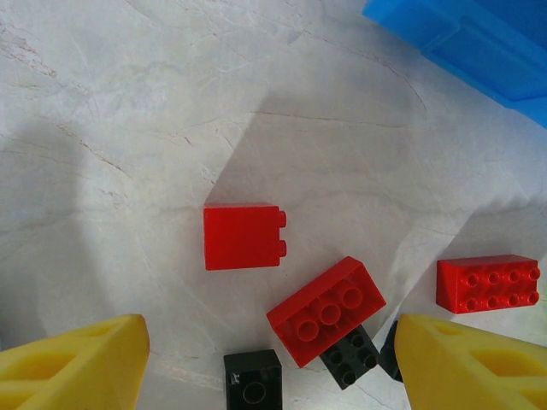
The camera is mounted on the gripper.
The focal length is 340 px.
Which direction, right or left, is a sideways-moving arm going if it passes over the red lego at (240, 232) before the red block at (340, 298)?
right
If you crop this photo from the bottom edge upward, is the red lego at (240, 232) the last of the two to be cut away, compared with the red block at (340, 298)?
yes
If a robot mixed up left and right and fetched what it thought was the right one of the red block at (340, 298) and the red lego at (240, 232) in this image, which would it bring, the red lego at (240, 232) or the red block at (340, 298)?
the red lego
